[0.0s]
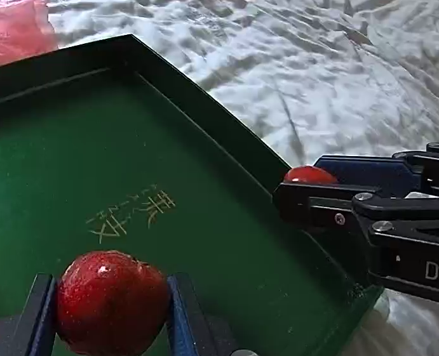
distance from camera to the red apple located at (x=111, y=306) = 9.4 centimetres
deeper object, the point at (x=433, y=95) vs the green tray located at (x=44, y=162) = the point at (x=433, y=95)
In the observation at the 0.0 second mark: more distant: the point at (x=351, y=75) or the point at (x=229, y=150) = the point at (x=351, y=75)
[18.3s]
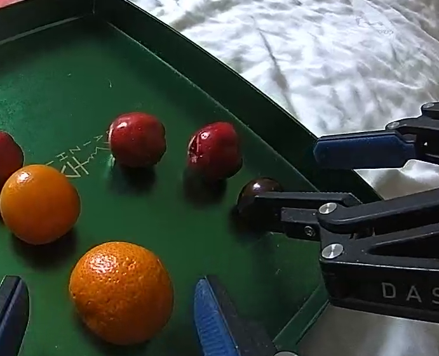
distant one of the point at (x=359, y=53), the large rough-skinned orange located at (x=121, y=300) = the point at (x=359, y=53)
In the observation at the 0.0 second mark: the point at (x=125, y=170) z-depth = 26.9 centimetres
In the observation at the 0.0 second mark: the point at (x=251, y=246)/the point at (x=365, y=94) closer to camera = the point at (x=251, y=246)
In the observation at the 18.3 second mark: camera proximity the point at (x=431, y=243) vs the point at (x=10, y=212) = the point at (x=431, y=243)
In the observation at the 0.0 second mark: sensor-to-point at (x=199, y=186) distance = 28.6 centimetres
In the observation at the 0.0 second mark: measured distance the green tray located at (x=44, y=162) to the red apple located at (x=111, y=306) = 18.3 centimetres
